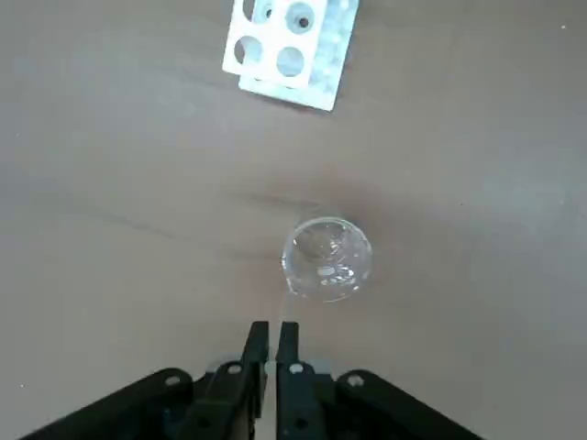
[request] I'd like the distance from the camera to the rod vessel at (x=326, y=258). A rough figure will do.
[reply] Approximately 42cm
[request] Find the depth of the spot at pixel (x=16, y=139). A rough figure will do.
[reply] Approximately 39cm
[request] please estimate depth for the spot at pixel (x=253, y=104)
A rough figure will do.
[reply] Approximately 38cm
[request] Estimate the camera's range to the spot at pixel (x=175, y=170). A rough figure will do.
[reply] Approximately 40cm
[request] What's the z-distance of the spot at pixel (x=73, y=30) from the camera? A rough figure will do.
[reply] Approximately 37cm
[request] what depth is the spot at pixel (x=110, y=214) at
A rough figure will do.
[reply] Approximately 41cm
